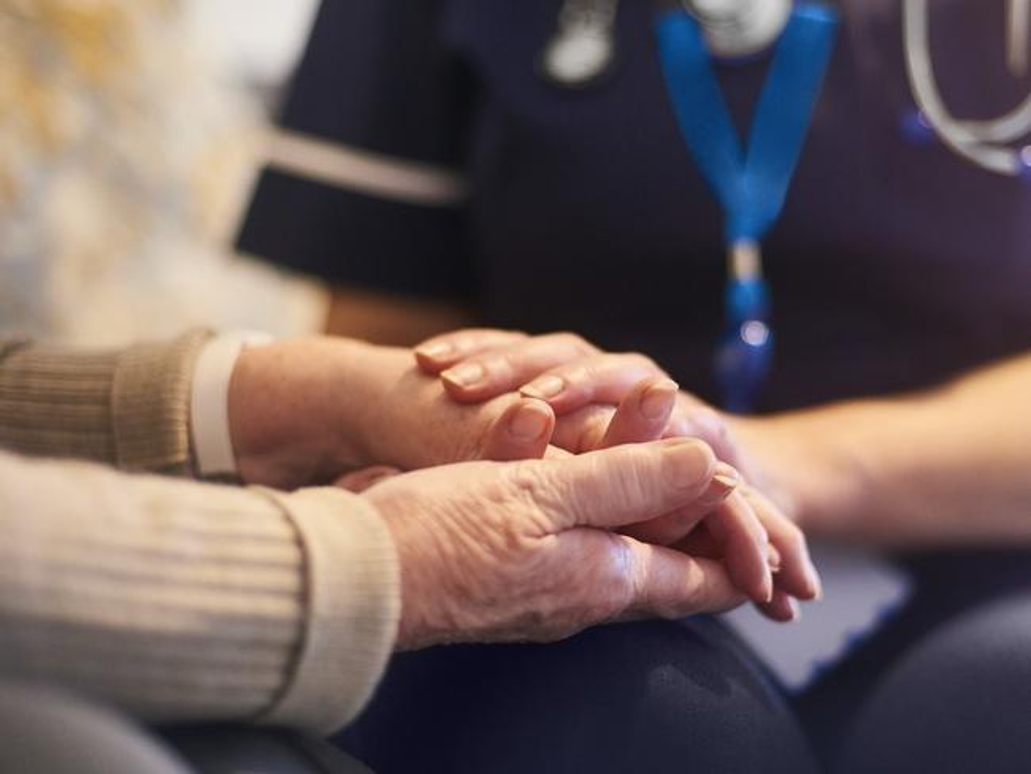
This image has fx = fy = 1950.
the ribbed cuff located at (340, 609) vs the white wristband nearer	the ribbed cuff
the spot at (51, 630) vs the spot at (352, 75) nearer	the spot at (51, 630)
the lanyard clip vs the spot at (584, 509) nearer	the spot at (584, 509)
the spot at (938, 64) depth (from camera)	986 millimetres
